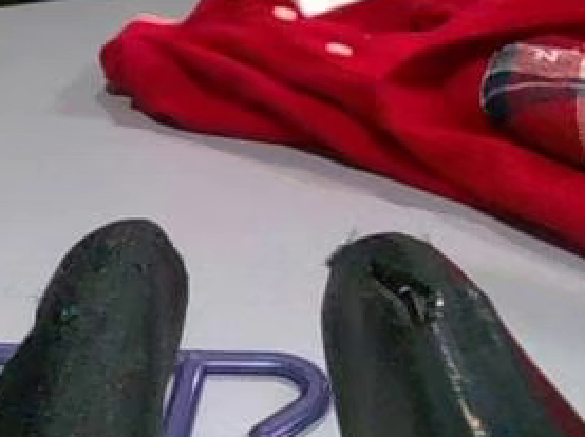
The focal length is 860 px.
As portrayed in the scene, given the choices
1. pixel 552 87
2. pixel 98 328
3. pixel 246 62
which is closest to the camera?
pixel 98 328

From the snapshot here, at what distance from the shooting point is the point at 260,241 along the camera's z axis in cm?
30.4

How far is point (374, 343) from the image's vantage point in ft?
0.260

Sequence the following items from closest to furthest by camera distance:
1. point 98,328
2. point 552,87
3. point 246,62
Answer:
1. point 98,328
2. point 552,87
3. point 246,62

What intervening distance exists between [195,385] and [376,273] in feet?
0.487

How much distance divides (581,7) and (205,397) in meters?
0.231

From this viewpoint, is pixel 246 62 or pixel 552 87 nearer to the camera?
pixel 552 87

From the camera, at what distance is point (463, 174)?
32.0 cm

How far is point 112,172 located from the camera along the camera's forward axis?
1.201ft

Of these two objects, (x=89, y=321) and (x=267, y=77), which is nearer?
(x=89, y=321)

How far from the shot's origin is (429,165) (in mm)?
332

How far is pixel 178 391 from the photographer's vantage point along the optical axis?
0.728 feet

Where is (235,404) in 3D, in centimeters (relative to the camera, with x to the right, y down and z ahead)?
(-1.5, 4.9, 22.1)

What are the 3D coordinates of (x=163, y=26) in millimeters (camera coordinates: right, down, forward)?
(-69, -100, 447)

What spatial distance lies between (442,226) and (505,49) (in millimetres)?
83

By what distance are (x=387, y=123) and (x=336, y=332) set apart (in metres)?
0.251

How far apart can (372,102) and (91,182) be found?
0.395 ft

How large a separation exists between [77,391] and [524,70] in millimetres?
297

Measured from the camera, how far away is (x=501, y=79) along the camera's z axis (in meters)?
0.333

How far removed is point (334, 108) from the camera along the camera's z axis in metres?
0.363

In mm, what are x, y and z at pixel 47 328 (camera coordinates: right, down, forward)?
(-22, 10, 74)

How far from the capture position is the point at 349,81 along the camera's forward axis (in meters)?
0.355

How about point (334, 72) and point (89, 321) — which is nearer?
point (89, 321)
